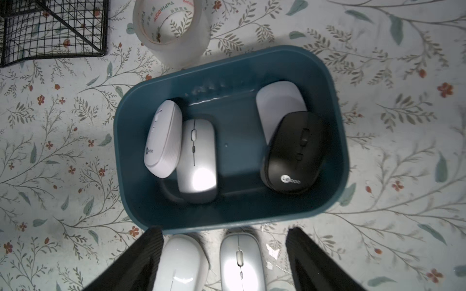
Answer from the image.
Q: Where do I need to move, side to side and up and down, to be pointing at the storage box @ (339, 131)? Answer "n/a" if you can't see it.
A: Right: 10.7cm / up: 2.7cm
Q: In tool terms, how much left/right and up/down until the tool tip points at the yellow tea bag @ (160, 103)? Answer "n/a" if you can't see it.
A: n/a
Q: Where in the image do you see the black mouse, and how far from the camera (in centimeters)? Answer "n/a" if you can't see it.
A: (293, 151), 17.0cm
